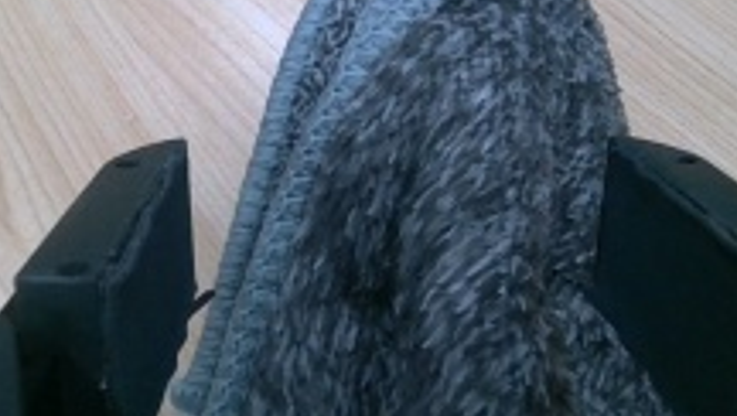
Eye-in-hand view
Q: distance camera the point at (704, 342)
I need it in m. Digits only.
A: 0.080
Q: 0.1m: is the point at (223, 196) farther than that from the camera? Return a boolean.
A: true
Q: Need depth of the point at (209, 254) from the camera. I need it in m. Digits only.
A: 0.171
